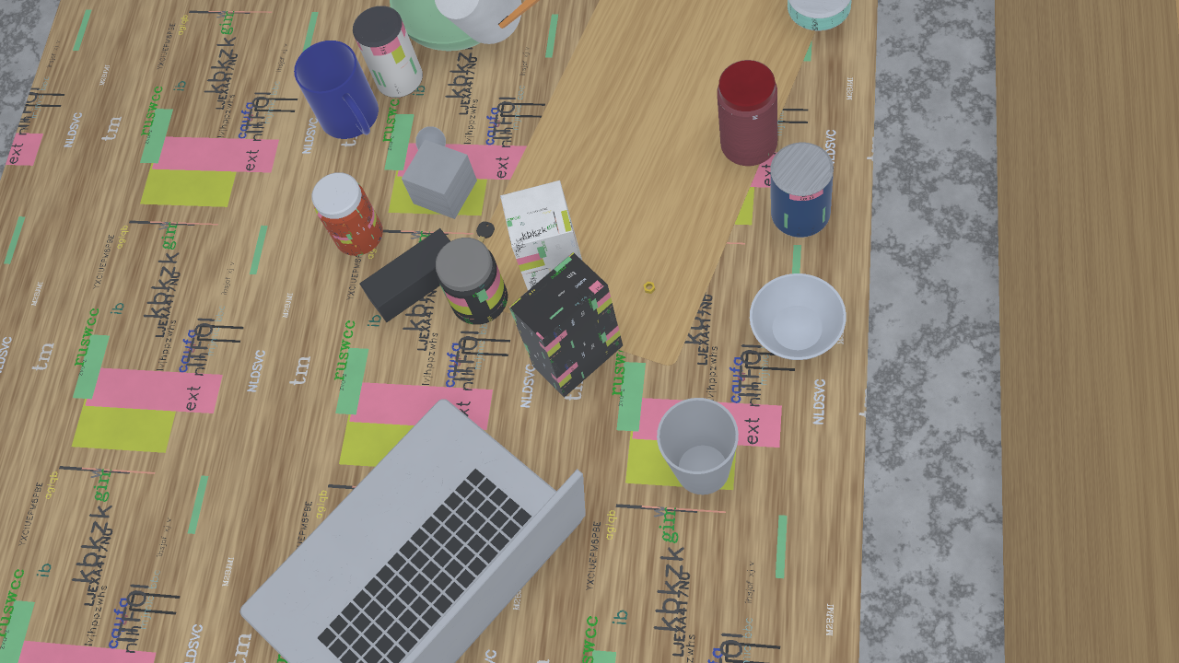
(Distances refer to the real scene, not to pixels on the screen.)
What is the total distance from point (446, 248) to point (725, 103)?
1.244 feet

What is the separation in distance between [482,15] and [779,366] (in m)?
0.55

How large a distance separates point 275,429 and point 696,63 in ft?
2.40

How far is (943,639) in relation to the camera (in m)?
2.10

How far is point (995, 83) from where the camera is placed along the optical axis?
2508mm

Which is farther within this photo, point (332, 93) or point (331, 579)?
point (332, 93)

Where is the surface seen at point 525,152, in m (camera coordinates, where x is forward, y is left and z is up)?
(1.794, 0.085, 0.237)

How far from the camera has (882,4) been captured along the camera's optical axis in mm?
2615

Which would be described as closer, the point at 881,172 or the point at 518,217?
the point at 518,217

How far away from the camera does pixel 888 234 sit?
2.40 meters

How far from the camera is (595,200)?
1749mm

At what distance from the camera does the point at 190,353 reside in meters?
1.73

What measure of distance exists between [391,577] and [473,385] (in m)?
0.26

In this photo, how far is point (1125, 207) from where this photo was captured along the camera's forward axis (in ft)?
4.63

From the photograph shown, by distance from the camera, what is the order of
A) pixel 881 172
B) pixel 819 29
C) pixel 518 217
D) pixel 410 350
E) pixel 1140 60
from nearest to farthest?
1. pixel 1140 60
2. pixel 518 217
3. pixel 410 350
4. pixel 819 29
5. pixel 881 172

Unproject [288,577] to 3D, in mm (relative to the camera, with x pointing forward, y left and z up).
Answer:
(1574, 349, -286)

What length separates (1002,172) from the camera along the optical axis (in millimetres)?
2359
